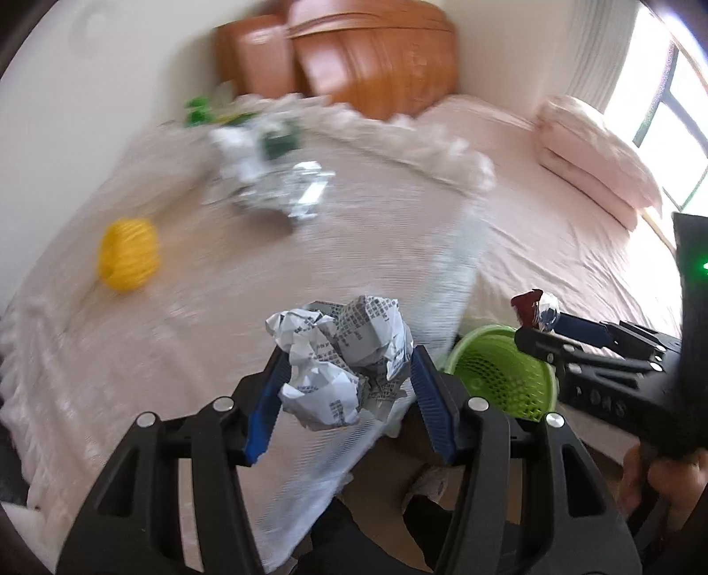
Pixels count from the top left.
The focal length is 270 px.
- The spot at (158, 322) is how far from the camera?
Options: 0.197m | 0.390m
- 0.197m
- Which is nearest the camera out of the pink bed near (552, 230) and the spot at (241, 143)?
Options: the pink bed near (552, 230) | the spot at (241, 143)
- the spot at (241, 143)
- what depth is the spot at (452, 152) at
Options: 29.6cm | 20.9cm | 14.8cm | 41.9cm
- 29.6cm
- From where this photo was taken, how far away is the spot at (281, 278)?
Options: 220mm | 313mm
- 220mm
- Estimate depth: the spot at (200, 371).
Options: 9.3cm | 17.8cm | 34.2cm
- 17.8cm
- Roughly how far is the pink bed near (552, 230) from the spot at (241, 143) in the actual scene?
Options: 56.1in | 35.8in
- 35.8in
